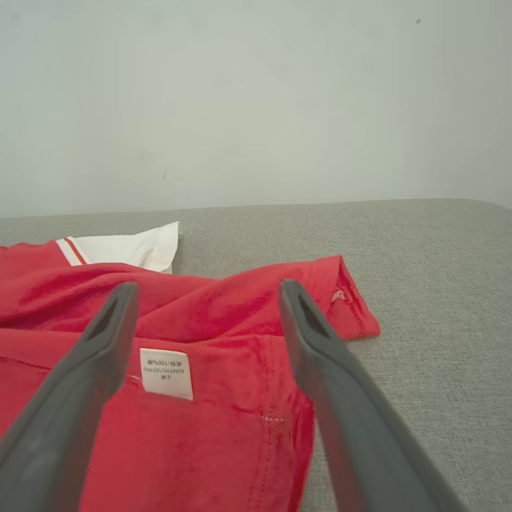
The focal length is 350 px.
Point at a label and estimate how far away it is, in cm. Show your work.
Pixel: (168, 372)
Edges: (141, 370), (190, 376)
Apparent size = √((190 - 141)² + (376 - 370)²) = 49 px
Actual size ≈ 2.6 cm
Depth = focal length × actual size / apparent size = 350 × 2.6 / 49 = 18.6 cm
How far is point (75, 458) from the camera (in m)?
0.065
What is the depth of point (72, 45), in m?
0.516
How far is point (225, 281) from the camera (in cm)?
24.5
